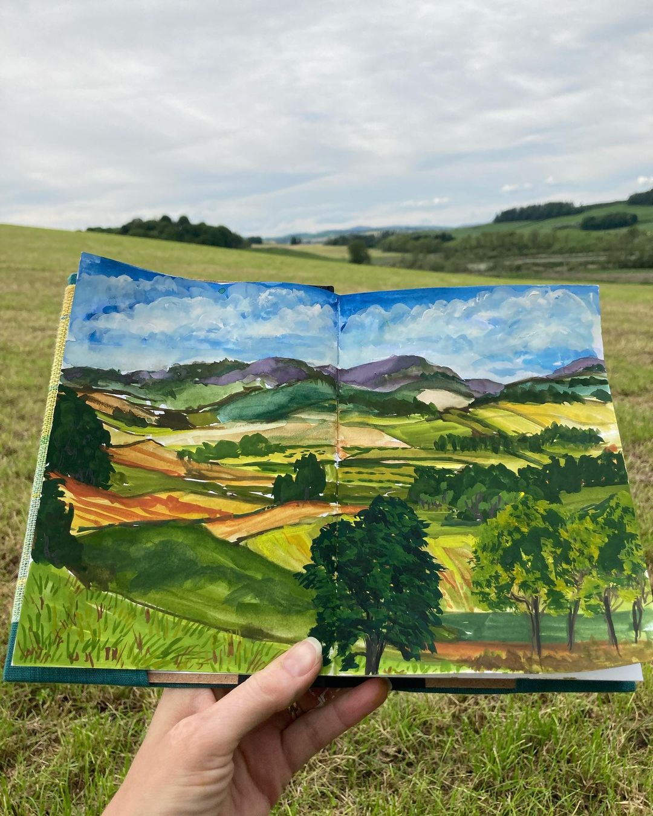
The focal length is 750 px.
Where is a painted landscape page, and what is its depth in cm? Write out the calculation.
Position in the image: (331, 480)
Endpoints: (46, 471), (629, 495)
Size in the image = √((629 - 46)² + (495 - 471)²) = 583 px
Actual size ≈ 27.7 cm
Distance from the camera = focal length × actual size / size in the image = 750 × 27.7 / 583 = 35.6 cm
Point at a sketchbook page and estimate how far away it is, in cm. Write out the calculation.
Position in the image: (183, 474)
Endpoints: (137, 667), (225, 284)
Size in the image = √((225 - 137)² + (667 - 284)²) = 393 px
Actual size ≈ 18.7 cm
Distance from the camera = focal length × actual size / size in the image = 750 × 18.7 / 393 = 35.7 cm
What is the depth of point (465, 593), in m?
0.338
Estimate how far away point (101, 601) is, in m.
0.335
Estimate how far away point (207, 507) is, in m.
0.355
